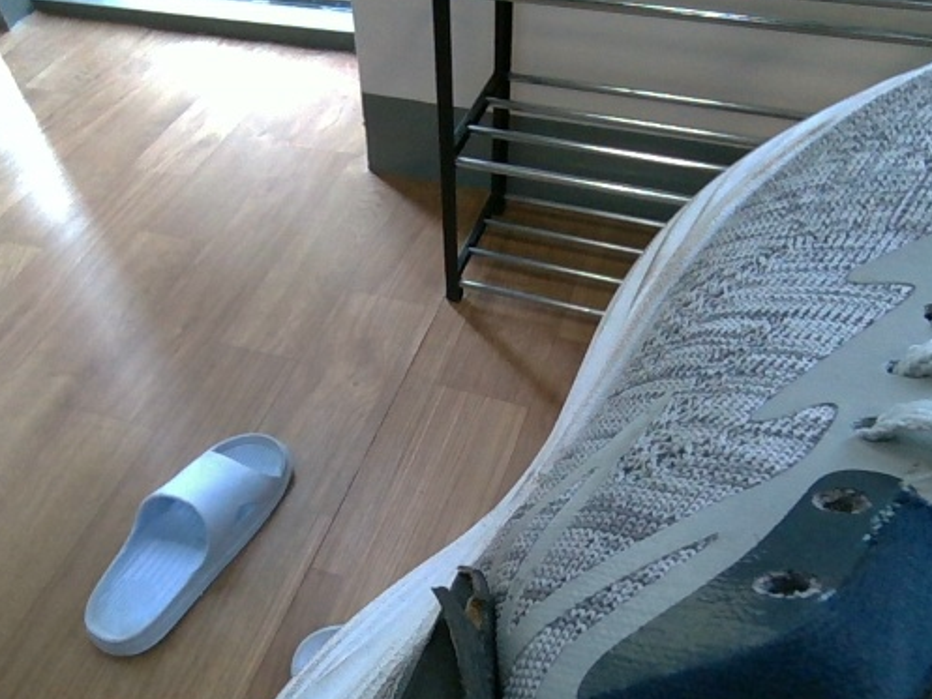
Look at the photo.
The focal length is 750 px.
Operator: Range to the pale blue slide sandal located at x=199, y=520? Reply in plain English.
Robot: The pale blue slide sandal located at x=199, y=520 lies at roughly 706 mm from the camera.
